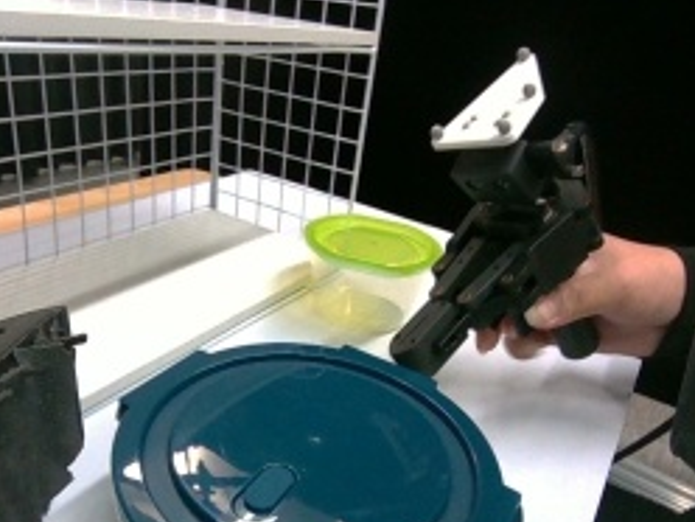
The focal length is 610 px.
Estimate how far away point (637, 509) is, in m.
0.414
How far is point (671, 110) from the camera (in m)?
1.070
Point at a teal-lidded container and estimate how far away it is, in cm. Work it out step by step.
Pixel: (315, 467)
Endpoints: (116, 495), (519, 495)
Span in the image = 519 - 116 = 403 px
Real span: about 14.4 cm
Depth = focal length * real span / span in the image = 610 * 14.4 / 403 = 21.8 cm
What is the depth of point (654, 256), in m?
0.345
